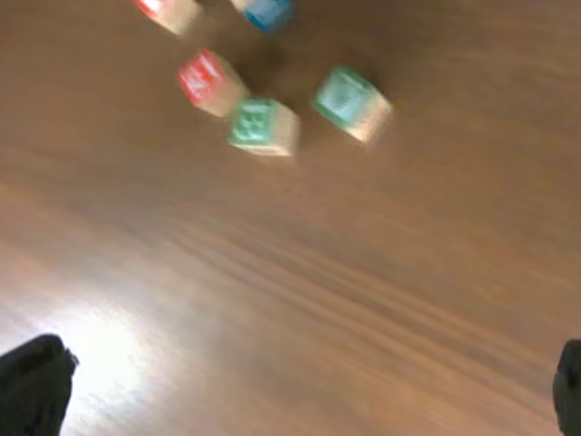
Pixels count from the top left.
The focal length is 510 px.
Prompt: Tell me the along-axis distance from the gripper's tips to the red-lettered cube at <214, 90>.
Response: The red-lettered cube at <214, 90>: 27.2 cm.

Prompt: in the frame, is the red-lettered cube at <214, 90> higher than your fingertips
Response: Yes.

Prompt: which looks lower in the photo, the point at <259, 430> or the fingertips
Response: In the photo, the point at <259, 430> appears lower than the fingertips.

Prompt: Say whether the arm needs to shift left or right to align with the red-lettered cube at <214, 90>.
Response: Left, no doubt.

